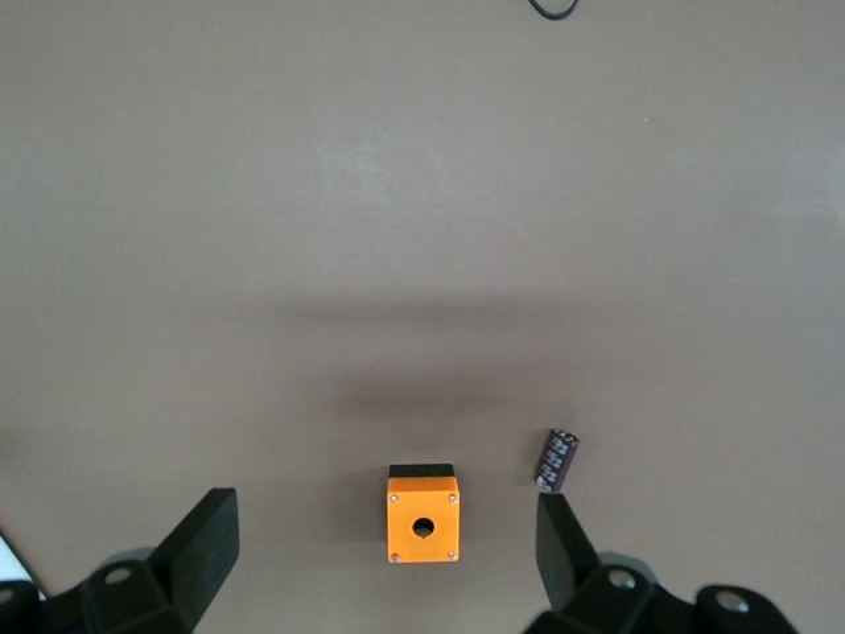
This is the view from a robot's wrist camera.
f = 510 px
Query: how much distance between gripper fingers and the orange cube
I need it in cm. A rough figure will do.
Result: 37
